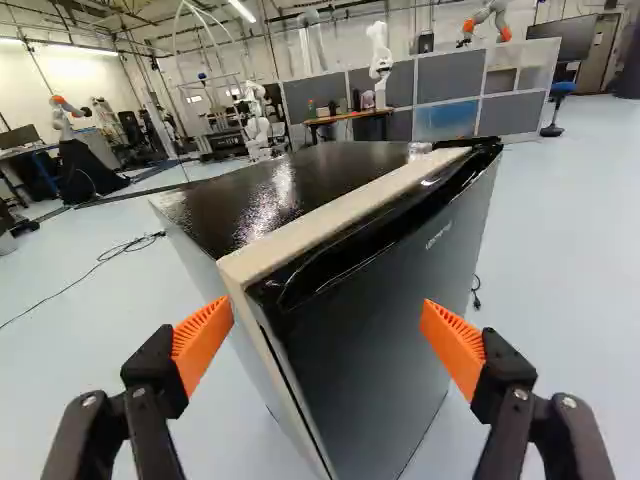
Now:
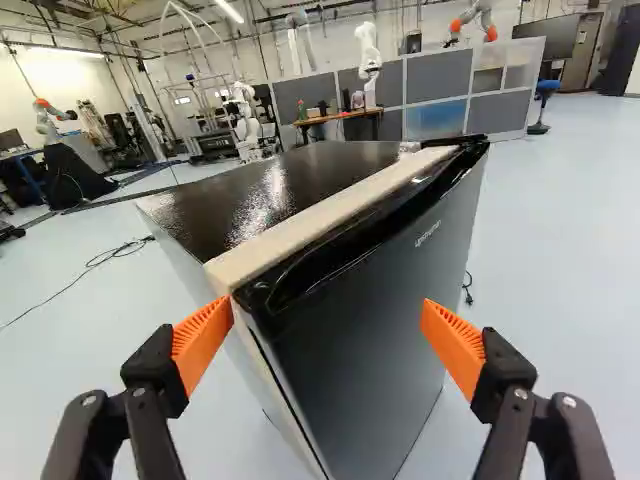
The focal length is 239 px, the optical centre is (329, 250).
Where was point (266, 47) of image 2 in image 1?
[277, 46]
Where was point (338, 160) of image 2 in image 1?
[348, 160]
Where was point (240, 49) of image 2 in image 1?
[252, 48]
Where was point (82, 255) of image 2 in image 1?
[94, 249]
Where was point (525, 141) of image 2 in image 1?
[538, 143]
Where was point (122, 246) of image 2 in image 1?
[133, 241]
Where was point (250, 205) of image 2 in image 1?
[261, 204]
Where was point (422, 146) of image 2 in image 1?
[433, 147]
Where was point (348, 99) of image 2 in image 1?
[358, 99]
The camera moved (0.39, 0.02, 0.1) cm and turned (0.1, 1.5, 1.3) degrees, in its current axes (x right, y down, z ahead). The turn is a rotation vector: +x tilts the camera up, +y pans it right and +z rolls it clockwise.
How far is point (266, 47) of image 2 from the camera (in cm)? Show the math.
Match in image 1: (277, 46)
Lens distortion: small
Without the rotation = (277, 46) rotated by (-0.1, -1.5, -1.3) degrees = (266, 47)
Disparity in x = 266 − 266 = 0 px, too small to triangulate
Depth by eye ≈ 620.3 cm
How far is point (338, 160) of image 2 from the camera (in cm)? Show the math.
Match in image 1: (348, 160)
Lens distortion: small
Without the rotation = (348, 160) rotated by (-0.1, -1.5, -1.3) degrees = (340, 160)
Disparity in x = 340 − 338 = 2 px, too small to triangulate
Depth by eye ≈ 45.8 cm
